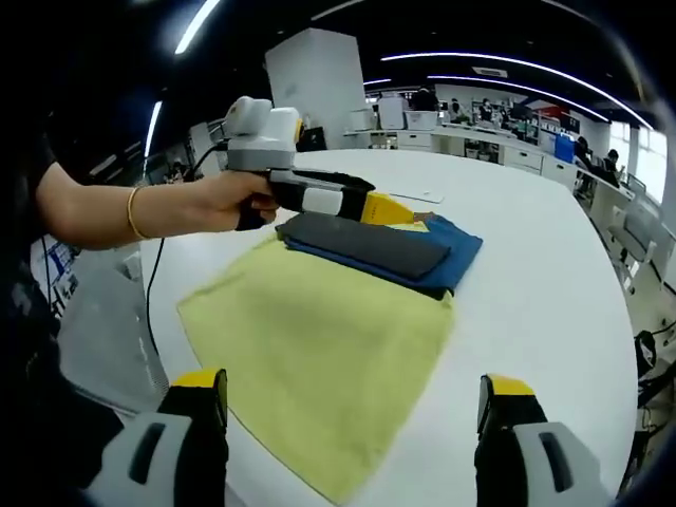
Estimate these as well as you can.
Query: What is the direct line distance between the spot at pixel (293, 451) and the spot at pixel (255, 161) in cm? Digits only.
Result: 25.2
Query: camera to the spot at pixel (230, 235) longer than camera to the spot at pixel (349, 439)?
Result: yep
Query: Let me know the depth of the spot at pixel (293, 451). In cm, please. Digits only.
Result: 13.8
